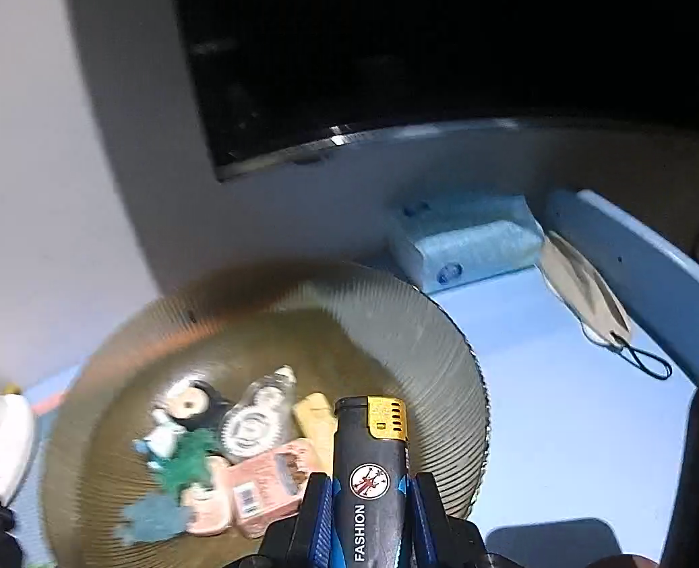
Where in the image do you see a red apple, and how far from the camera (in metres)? not in frame
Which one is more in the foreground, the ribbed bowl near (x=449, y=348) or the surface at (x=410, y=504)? the surface at (x=410, y=504)
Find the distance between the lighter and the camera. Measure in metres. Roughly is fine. 0.11 metres
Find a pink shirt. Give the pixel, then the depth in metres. pink shirt not found
